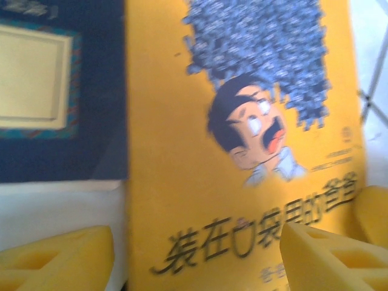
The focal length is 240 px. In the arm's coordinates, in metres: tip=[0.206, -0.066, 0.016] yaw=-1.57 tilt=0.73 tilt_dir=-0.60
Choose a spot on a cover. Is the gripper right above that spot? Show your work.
Cover: at (200, 182)
Where the gripper would land: (194, 233)
Error right in the picture ≈ 0.002 m
Error up in the picture ≈ 0.019 m
Picture right, in the arm's axes = (cos(yaw), sin(yaw)) = (cos(-1.57), sin(-1.57)) = (0.001, -1.000)
Picture up, in the arm's axes = (-sin(yaw), cos(yaw)) = (1.000, 0.001)
Move = error right × picture right + error up × picture up = 0.002 × (0.001, -1.000) + 0.019 × (1.000, 0.001) = (0.019, -0.002) m
Target = tip + move = (0.206, -0.066) + (0.019, -0.002) = (0.225, -0.068) m
Distance to move = √(0.019² + (-0.002)²) = 0.019 m
Lined up (within 0.02 m)? 0.019 < 0.02, so yes
